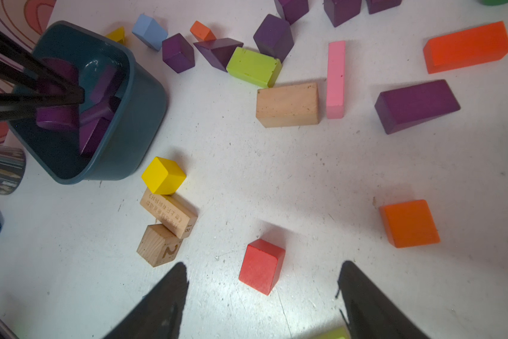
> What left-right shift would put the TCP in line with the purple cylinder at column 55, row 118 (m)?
0.22 metres left
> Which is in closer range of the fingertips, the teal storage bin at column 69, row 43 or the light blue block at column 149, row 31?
the light blue block
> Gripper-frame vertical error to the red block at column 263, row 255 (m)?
0.06 metres down
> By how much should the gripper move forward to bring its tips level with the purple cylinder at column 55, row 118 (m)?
0.14 metres
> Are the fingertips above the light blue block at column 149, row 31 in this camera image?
no
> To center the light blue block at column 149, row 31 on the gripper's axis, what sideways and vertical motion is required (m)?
0.17 metres left / 0.11 metres up
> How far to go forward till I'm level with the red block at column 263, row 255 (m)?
0.06 metres
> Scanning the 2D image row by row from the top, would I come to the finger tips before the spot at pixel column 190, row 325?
yes
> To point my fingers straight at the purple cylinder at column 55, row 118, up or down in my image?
up
